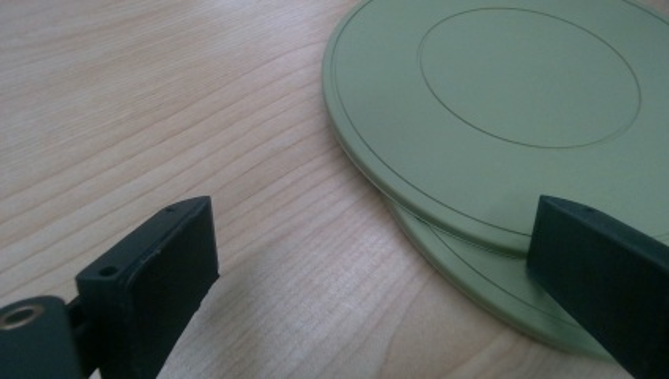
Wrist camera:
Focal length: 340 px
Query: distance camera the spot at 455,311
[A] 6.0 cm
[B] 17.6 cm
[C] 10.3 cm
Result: [C] 10.3 cm
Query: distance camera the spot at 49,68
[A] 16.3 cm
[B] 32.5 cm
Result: [A] 16.3 cm
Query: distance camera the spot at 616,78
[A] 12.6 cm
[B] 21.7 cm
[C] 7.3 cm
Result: [A] 12.6 cm
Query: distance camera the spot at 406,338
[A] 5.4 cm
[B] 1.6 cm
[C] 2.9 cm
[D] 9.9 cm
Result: [D] 9.9 cm
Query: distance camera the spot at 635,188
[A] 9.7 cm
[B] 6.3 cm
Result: [A] 9.7 cm
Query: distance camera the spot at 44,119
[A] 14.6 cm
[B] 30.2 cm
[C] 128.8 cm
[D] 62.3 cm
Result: [A] 14.6 cm
